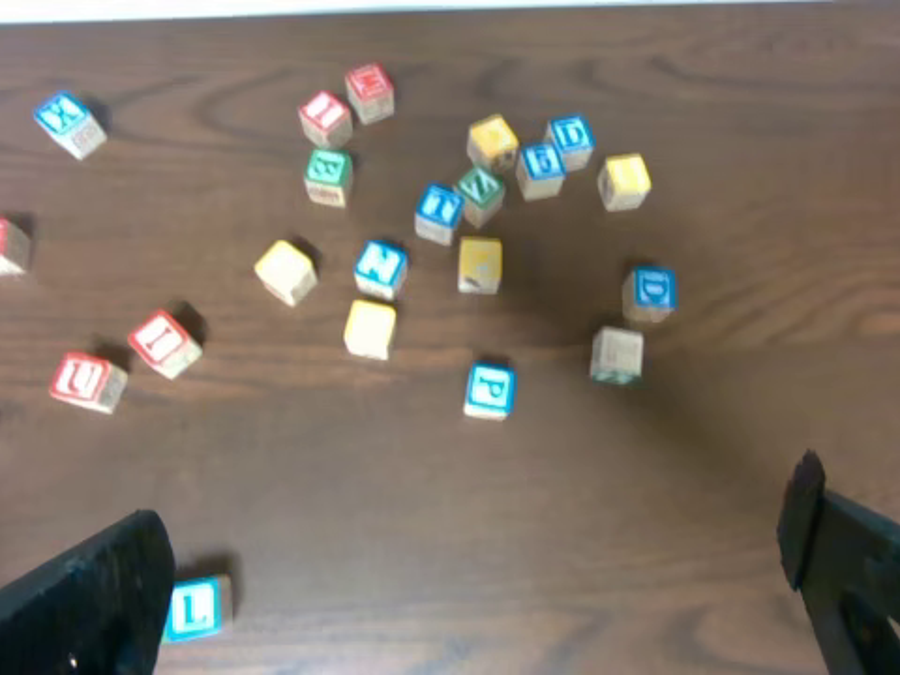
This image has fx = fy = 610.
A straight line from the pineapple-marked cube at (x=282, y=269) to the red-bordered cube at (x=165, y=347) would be 9 centimeters long.
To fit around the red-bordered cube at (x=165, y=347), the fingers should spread 4 centimeters.
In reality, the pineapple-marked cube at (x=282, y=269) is 4 centimeters wide.
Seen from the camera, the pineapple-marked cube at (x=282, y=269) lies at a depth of 44 centimeters.
